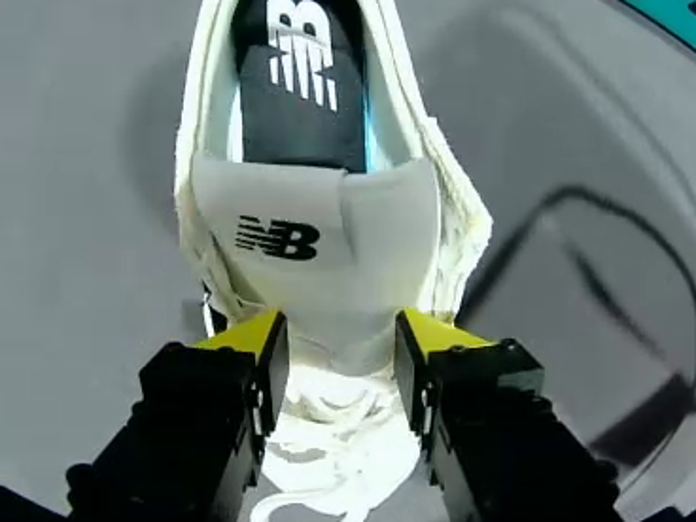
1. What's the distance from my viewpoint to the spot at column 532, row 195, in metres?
0.228 metres
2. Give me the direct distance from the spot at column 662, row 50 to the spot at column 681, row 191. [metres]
0.121 metres
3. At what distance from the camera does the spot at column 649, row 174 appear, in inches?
9.4 inches
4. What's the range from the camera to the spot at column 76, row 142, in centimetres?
18.9 centimetres
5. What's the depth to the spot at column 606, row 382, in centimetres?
26.6 centimetres
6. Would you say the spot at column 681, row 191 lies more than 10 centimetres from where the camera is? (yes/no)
Yes
